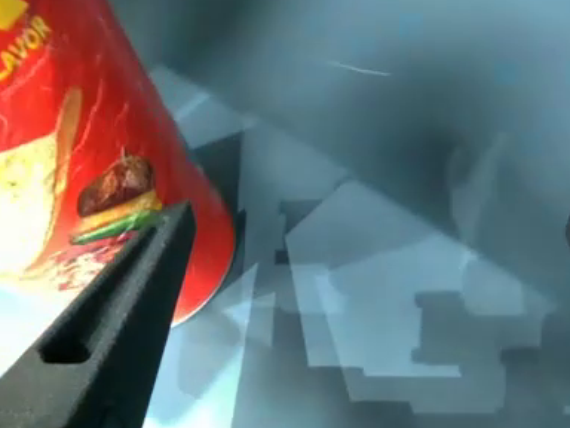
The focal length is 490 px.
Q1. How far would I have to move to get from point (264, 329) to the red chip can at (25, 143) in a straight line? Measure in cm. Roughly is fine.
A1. 10 cm

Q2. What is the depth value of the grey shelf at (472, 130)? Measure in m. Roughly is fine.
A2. 0.19 m

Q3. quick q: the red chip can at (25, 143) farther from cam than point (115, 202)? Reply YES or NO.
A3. NO

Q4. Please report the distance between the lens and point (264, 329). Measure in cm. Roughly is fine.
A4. 18 cm

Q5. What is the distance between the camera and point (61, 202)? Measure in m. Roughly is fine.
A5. 0.12 m

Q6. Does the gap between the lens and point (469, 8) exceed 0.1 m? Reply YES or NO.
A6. YES

